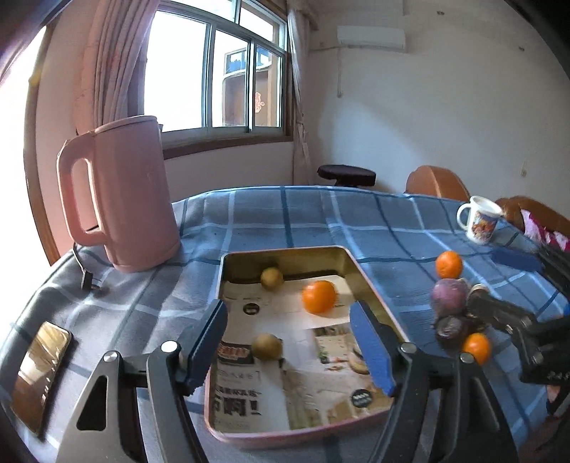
**Picture-wise, is the tray at (315, 393) up or down from the orange at (319, 295)?**
Down.

**From this view, does the orange at (319, 295) appear narrower than 80 mm?**
Yes.

**Compared with the tray at (315, 393), is the orange at (319, 295) closer to the camera or farther from it?**
Farther.

